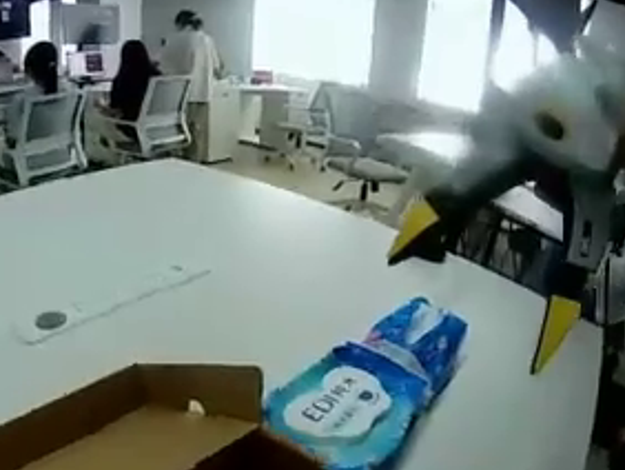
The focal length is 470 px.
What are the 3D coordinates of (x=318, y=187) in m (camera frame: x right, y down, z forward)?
(0.054, -0.392, 3.869)

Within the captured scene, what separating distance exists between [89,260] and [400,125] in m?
4.20

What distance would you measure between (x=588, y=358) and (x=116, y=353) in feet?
2.30

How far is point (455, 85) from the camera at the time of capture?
426.4 centimetres

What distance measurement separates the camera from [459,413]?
472 millimetres

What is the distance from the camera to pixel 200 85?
11.413 ft

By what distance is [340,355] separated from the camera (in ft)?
1.53

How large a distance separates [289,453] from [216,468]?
4.8 centimetres

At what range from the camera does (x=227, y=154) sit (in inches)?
172.36

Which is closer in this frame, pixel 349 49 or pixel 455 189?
pixel 455 189

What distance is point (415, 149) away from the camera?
7.662 ft

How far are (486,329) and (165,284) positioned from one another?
18.73 inches

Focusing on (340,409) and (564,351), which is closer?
(340,409)

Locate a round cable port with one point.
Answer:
[49,320]

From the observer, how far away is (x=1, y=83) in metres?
2.54

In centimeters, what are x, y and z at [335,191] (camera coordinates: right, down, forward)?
(19.5, -35.0, 379.6)

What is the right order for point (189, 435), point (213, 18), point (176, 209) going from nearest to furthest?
1. point (189, 435)
2. point (176, 209)
3. point (213, 18)

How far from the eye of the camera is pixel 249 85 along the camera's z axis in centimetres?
472.2
